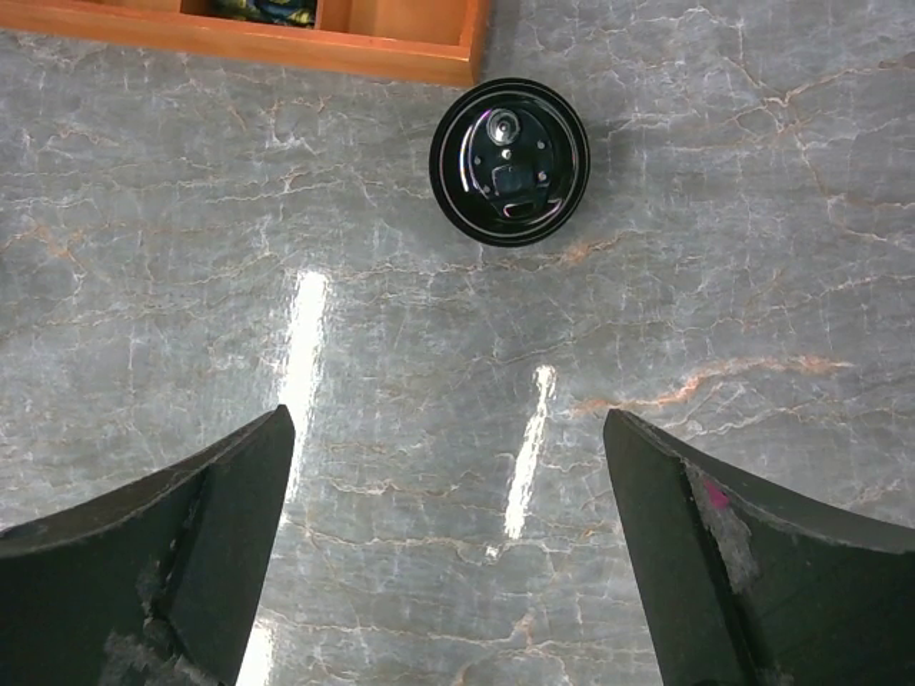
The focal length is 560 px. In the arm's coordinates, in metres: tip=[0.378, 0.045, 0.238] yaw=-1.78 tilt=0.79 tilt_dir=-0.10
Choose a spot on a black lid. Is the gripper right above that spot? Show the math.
Black lid: pixel (511, 160)
Where the gripper would land: (487, 349)
Offset right in the picture ≈ 0.017 m
Offset up in the picture ≈ 0.114 m
Picture right, in the arm's axes = (cos(yaw), sin(yaw)) = (cos(-1.78), sin(-1.78)) = (-0.208, -0.978)
Picture up, in the arm's axes = (-sin(yaw), cos(yaw)) = (0.978, -0.208)
Move = offset right × picture right + offset up × picture up = 0.017 × (-0.208, -0.978) + 0.114 × (0.978, -0.208) = (0.108, -0.040) m
Target = tip + move = (0.378, 0.045) + (0.108, -0.040) = (0.486, 0.005) m
Length of the move = √(0.108² + (-0.040)²) = 0.115 m
Lined up (within 0.02 m)? 0.115 ≥ 0.02, so no
